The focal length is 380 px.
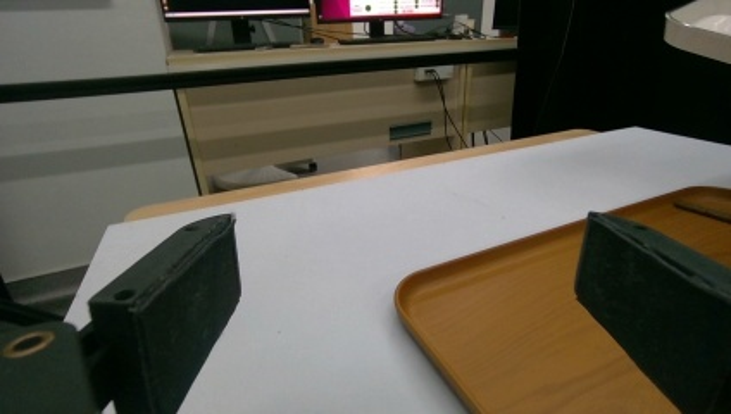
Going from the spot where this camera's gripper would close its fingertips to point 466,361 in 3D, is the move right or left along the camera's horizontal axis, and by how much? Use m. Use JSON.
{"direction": "right", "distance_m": 0.046}

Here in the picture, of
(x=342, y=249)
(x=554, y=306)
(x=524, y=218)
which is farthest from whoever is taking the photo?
(x=524, y=218)

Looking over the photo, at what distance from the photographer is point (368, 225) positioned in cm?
36.1

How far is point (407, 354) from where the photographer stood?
0.216 meters

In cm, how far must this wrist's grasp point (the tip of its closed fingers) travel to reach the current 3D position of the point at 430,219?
25.7

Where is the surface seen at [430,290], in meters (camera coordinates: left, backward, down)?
(-0.045, -0.261, 0.059)

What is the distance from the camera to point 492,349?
21.3cm

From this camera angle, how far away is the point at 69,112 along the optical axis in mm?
1116

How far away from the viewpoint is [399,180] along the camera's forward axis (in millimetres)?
468

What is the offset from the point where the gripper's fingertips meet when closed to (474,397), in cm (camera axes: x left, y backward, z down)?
(-4.2, -6.4, 8.3)

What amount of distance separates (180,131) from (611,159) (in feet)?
4.040

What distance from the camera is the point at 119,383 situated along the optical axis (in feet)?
0.198

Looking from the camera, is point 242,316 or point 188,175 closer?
point 242,316

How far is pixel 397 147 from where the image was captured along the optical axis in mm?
1732

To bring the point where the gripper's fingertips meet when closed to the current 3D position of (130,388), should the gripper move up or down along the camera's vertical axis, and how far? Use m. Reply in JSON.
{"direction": "down", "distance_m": 0.022}

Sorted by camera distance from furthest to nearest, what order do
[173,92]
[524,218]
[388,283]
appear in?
[173,92]
[524,218]
[388,283]

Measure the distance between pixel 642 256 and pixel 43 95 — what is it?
3.760 ft

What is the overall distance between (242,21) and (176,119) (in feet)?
2.029

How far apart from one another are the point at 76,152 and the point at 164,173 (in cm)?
25.0

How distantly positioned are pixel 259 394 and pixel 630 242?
18.5 centimetres

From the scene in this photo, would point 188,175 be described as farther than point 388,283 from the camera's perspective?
Yes

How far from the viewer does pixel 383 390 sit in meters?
0.194

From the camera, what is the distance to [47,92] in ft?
2.804

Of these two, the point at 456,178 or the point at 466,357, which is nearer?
the point at 466,357

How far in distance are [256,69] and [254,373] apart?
0.965 meters

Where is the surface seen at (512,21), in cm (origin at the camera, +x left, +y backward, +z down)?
(-80.0, -202.7, -100.9)

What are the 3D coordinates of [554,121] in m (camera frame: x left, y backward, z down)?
(-0.718, -1.423, -0.325)
